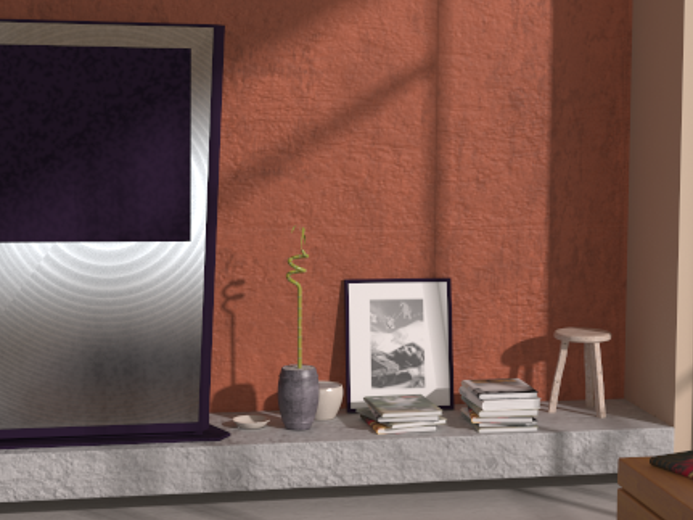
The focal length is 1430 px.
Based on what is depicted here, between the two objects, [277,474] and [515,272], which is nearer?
[277,474]

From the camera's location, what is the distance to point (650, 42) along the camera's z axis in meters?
5.92

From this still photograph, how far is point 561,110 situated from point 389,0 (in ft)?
2.91

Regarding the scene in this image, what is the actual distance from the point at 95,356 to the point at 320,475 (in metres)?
0.96

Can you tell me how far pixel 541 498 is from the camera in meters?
5.71

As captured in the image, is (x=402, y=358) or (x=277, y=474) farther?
(x=402, y=358)

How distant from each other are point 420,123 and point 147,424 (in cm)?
168

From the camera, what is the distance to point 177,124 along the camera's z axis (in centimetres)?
545

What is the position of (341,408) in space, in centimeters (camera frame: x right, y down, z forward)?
(-2, 62, 610)

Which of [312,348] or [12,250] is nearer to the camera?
[12,250]

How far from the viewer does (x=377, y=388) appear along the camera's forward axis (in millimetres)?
6018

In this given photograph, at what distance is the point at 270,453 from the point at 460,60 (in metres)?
1.84

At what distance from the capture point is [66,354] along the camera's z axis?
5.42m

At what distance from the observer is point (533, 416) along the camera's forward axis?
234 inches

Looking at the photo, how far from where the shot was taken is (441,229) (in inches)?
239

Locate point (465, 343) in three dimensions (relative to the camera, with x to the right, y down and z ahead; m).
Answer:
(0.51, 0.36, 6.16)

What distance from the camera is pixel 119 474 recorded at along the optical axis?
5.39 m

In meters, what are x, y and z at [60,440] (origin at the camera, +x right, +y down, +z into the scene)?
(-1.07, 0.67, 5.48)

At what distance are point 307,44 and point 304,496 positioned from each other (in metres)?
1.84

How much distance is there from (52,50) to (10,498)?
5.40 ft

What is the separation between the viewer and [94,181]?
5407 mm
